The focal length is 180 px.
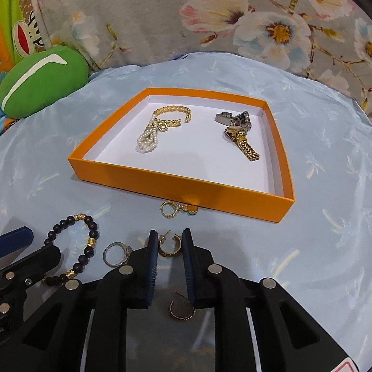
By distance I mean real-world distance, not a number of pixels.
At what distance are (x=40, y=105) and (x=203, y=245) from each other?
59.5cm

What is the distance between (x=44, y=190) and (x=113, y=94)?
0.878 feet

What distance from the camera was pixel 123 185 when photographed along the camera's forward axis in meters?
0.154

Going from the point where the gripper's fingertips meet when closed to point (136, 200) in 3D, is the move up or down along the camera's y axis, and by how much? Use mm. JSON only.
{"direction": "up", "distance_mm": 29}

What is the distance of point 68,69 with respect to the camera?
0.389 meters

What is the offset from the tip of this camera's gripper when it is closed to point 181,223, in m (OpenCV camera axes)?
(0.007, -0.011, 0.011)

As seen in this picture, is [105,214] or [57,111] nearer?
[105,214]

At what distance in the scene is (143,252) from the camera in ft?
0.306

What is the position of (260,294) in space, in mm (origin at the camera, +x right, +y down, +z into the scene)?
(34, 48, 64)

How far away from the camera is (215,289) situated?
6.9 centimetres

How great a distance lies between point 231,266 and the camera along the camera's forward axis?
0.115 m

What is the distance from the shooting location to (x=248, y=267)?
11.4cm

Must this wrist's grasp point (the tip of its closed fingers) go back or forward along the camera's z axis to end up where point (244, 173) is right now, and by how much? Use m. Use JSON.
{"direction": "forward", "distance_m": 0.049}

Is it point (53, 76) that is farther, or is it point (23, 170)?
point (53, 76)

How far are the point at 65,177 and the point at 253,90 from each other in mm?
381

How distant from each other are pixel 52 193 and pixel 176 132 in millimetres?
172

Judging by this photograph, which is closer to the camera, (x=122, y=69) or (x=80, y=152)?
(x=80, y=152)

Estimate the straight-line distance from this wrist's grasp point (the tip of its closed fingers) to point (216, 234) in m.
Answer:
0.035

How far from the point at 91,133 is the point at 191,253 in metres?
0.168

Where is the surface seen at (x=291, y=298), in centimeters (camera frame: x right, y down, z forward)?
(4.7, 4.8, 5.5)

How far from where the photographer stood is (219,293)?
64mm

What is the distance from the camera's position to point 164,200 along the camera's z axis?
0.504 feet

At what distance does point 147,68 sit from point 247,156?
0.411m

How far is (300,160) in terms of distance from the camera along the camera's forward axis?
0.194 meters

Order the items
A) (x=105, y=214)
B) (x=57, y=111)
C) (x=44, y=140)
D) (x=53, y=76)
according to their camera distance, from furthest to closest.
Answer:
1. (x=53, y=76)
2. (x=57, y=111)
3. (x=44, y=140)
4. (x=105, y=214)

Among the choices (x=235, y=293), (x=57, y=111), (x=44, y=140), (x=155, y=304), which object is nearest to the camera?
(x=235, y=293)

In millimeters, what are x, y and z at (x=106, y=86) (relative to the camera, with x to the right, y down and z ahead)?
(-194, -255, 363)
